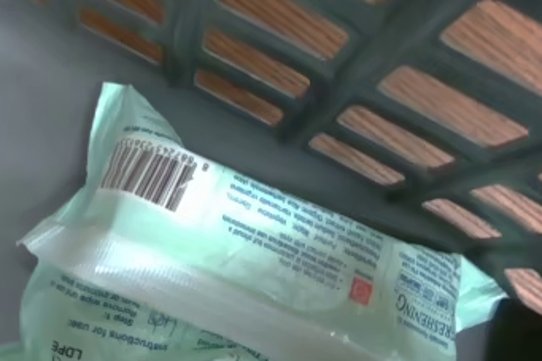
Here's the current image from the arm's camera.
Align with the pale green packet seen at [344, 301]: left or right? Right.
